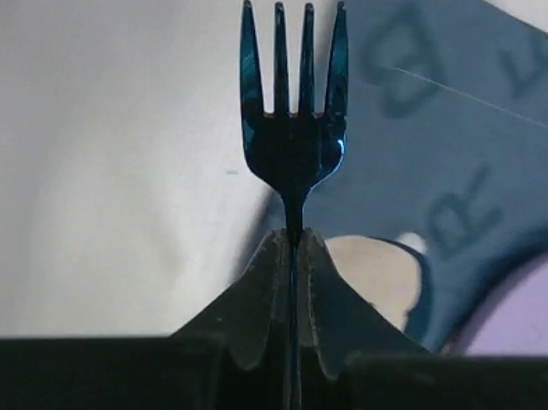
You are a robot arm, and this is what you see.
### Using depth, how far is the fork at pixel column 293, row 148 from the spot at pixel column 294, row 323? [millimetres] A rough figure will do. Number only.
53

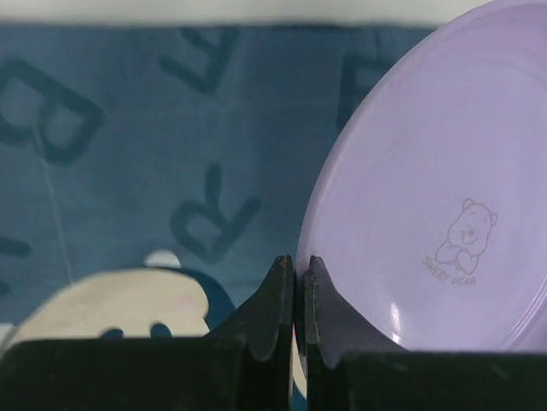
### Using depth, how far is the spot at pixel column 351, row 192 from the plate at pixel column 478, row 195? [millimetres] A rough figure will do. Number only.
70

